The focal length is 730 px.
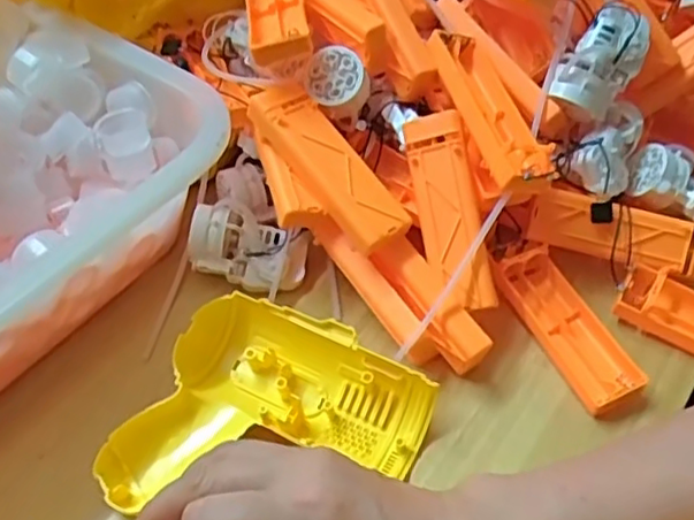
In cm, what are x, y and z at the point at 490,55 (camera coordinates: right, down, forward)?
(8.5, -12.1, 43.2)

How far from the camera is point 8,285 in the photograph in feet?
1.103

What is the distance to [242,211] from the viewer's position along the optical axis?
424mm

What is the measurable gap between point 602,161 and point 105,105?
0.966ft

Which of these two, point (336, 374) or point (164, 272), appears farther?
point (164, 272)

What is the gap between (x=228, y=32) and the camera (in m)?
0.455

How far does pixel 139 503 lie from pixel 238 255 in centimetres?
14.6

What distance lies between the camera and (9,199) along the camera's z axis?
37.7 centimetres

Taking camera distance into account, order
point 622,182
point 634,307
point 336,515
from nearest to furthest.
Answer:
1. point 336,515
2. point 634,307
3. point 622,182

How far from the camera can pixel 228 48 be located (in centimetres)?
47.1

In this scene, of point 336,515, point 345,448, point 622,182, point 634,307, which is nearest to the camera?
point 336,515

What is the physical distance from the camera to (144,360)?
411 mm

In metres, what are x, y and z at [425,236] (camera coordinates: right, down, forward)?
(0.042, -0.013, 0.393)

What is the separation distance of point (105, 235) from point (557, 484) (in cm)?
24.3

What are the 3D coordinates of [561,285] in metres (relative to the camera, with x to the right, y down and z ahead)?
(0.124, 0.015, 0.423)

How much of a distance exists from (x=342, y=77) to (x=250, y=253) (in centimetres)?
11.3

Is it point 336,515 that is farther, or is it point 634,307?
point 634,307

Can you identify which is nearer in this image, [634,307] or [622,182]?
[634,307]

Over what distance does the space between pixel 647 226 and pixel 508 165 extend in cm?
10.5

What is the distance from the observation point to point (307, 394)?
15.09 inches

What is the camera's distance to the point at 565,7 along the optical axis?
1.499ft

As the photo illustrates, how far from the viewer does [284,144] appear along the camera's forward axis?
0.397 m

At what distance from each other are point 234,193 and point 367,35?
12.2 cm
